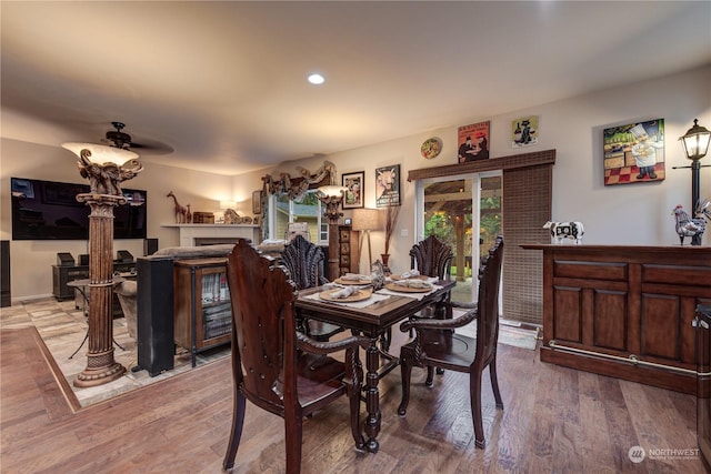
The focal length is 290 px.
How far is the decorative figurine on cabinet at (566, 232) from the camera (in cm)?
261.3
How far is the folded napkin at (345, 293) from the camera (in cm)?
169.7
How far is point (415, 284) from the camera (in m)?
1.990
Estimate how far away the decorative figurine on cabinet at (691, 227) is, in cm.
220.3
